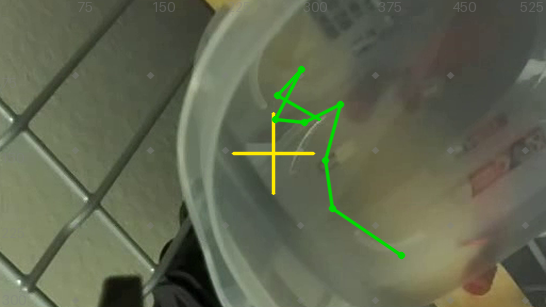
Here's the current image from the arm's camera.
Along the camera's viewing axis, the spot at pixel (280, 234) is 24.3 cm out.
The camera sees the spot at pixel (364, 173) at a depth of 27.2 cm.
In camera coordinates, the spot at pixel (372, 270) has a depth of 27.6 cm.
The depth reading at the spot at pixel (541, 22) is 26.9 cm.
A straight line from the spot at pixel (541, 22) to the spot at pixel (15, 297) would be 28.5 cm long.
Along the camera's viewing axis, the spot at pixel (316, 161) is 26.2 cm out.
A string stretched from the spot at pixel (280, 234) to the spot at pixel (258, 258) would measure 4.1 cm.
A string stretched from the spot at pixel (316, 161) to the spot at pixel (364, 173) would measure 2.0 cm.
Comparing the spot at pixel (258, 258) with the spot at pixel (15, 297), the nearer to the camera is the spot at pixel (258, 258).
